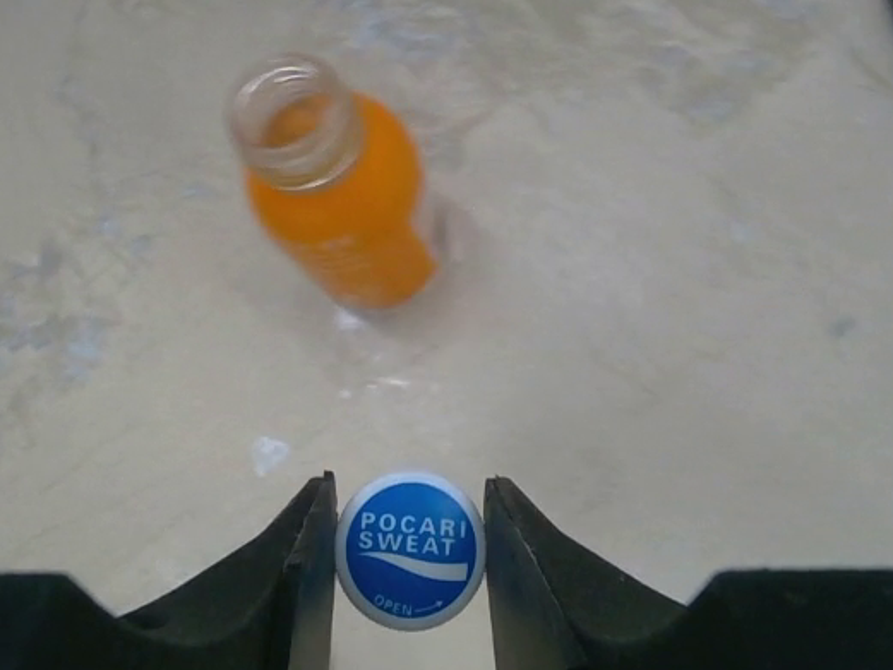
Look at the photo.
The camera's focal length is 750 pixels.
If this scene were split into depth-ordered layers for compositing, would the layer for the blue cap @ [408, 532] sit below the layer for the orange bottle @ [323, 141]? -> No
With fake shallow focus locked on the nearest part of the scene, which of the orange bottle @ [323, 141] or the blue cap @ [408, 532] would look softer? -> The orange bottle
